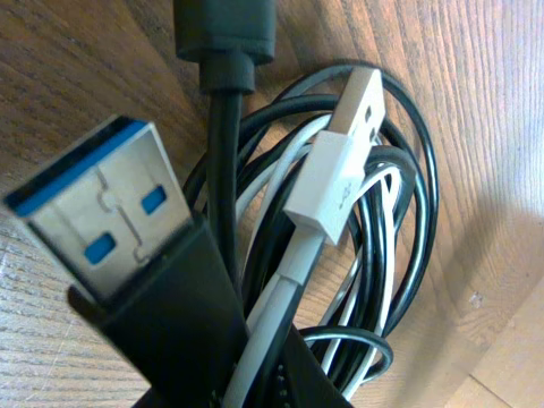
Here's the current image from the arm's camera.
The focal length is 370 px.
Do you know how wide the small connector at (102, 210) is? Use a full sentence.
The real-world width of the small connector at (102, 210) is close to 19 millimeters.
